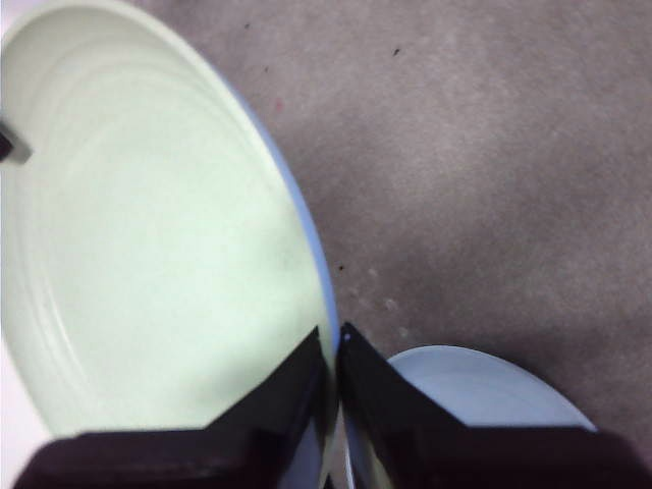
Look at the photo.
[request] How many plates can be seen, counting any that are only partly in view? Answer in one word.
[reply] Two
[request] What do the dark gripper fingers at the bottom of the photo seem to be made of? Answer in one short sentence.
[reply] They seem to be made of rubber or plastic.
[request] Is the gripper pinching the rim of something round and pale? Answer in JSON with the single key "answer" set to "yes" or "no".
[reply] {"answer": "yes"}
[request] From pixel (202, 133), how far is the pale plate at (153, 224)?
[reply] I get 4.6 centimeters.
